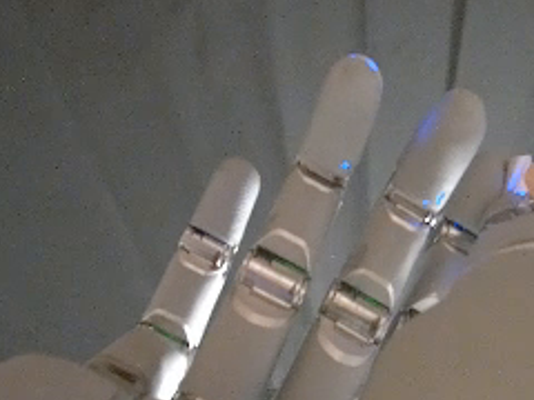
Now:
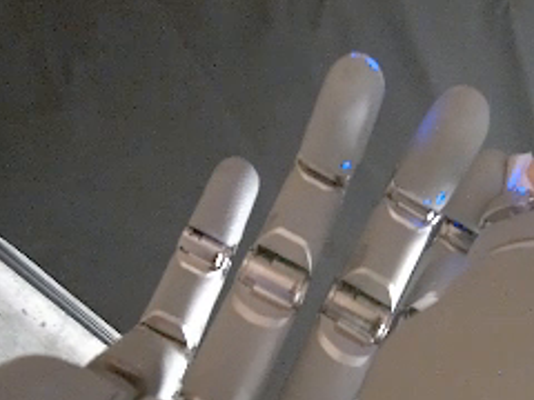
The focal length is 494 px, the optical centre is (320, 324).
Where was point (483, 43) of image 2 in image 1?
hidden
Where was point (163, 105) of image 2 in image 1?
out of view
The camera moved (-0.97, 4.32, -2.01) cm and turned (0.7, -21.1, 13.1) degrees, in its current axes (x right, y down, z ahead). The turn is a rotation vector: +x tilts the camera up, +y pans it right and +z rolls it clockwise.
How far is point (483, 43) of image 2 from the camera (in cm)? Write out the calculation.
Same point in image 1: hidden, so can't triangulate
Estimated depth ~ 49.0 cm
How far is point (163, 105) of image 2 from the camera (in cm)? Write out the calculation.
Same point in image 1: out of view, so can't triangulate
Estimated depth ~ 54.5 cm
